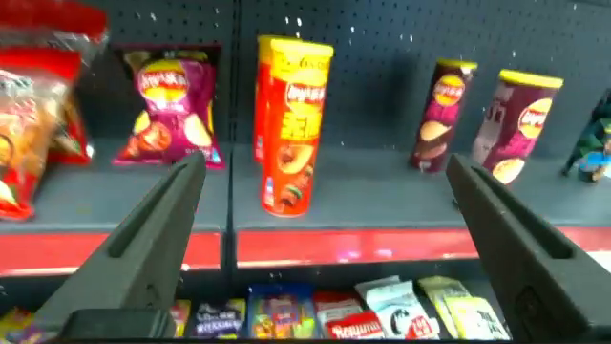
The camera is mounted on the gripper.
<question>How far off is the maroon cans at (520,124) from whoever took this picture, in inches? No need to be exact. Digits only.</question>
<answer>17</answer>
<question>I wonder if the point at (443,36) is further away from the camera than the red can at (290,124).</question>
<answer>yes</answer>
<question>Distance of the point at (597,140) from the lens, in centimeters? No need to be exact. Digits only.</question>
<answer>65</answer>
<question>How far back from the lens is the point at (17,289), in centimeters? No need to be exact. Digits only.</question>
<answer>71</answer>
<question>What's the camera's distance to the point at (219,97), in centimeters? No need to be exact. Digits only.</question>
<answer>60</answer>
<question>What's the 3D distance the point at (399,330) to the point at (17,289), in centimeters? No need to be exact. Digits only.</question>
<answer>89</answer>
